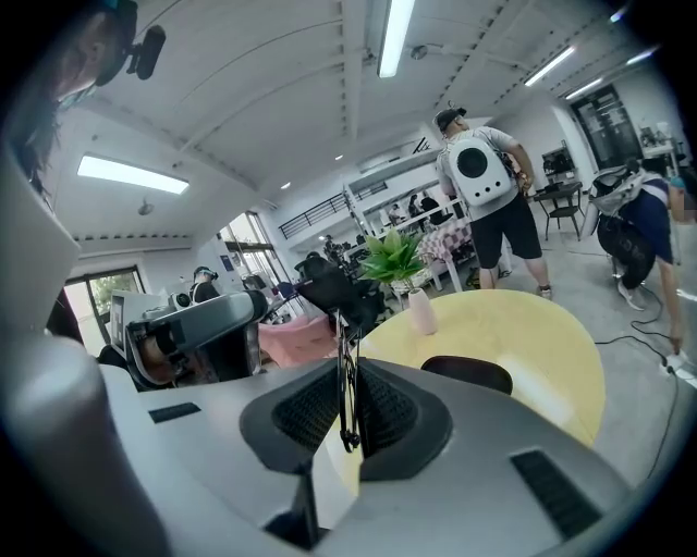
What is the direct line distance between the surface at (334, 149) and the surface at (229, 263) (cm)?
Roughly 364.1 centimeters.
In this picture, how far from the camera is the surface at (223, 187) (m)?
Its depth is about 2.021 meters.
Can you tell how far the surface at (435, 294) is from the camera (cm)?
197.8 centimeters from the camera.
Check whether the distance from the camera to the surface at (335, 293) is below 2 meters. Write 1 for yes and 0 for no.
1
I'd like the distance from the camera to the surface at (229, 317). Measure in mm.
It's roughly 108 millimeters from the lens.
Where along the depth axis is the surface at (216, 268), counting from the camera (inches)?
Close to 127.0 inches.
